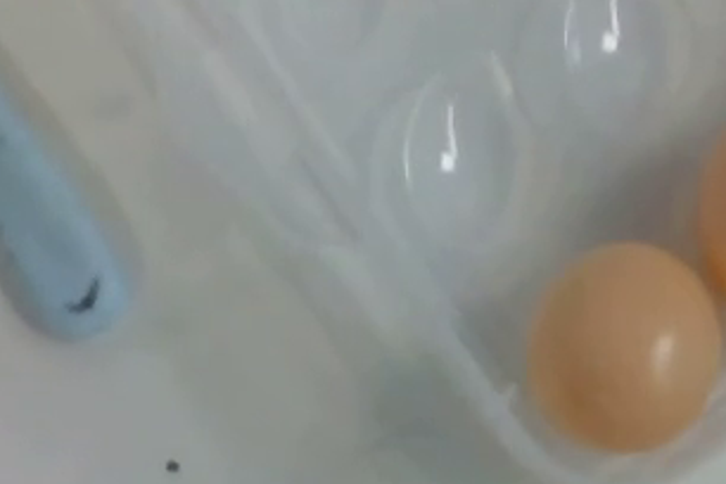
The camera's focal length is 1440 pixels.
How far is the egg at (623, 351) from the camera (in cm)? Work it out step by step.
True size ≈ 4.7 cm
Edge pixels: (584, 443), (667, 252)
Apparent size = sqrt((667 - 584)^2 + (443 - 252)^2) = 208 px
Depth = focal length * true size / apparent size = 1440 * 4.7 / 208 = 32.5 cm
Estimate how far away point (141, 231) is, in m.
0.370
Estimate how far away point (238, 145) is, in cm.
37.3
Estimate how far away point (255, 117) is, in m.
0.373
